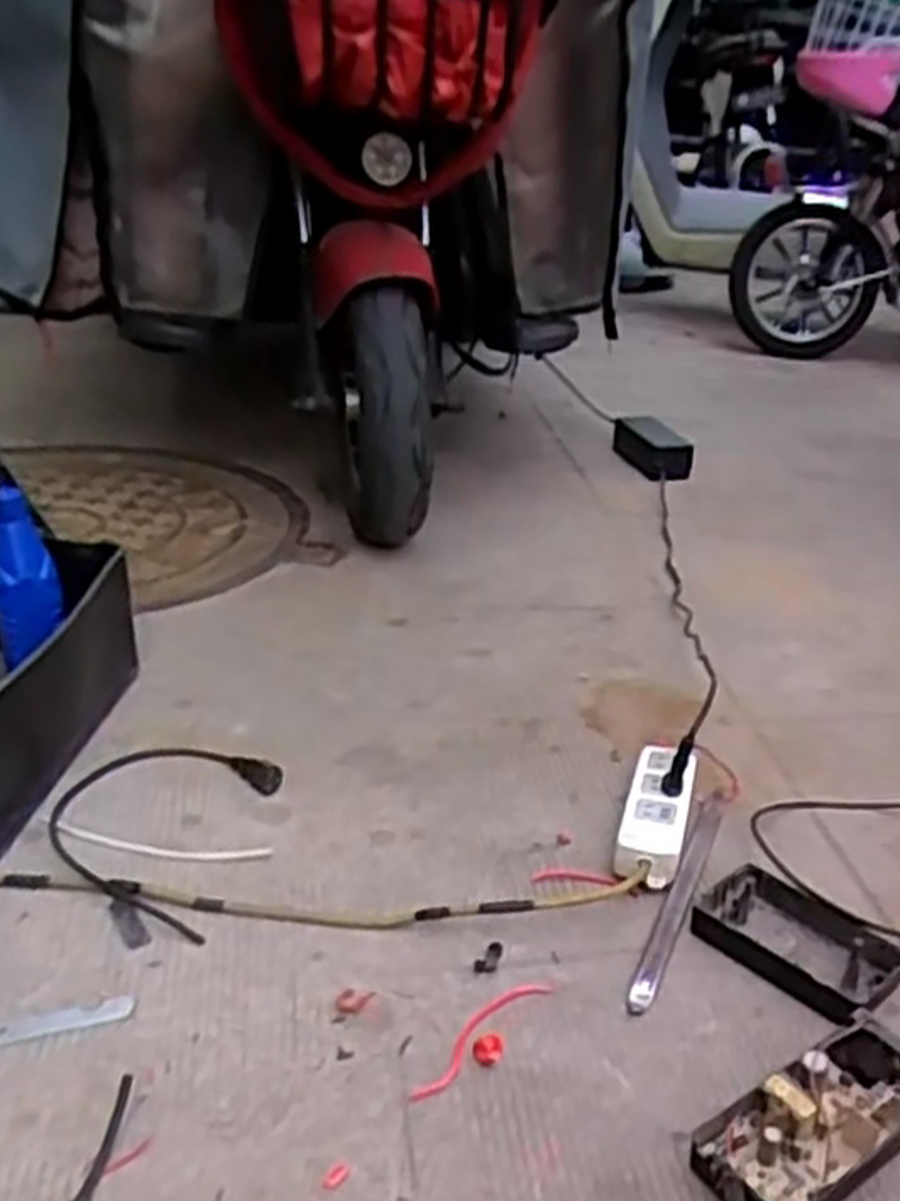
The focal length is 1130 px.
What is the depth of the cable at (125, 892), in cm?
91.3
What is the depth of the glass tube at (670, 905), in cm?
91.5
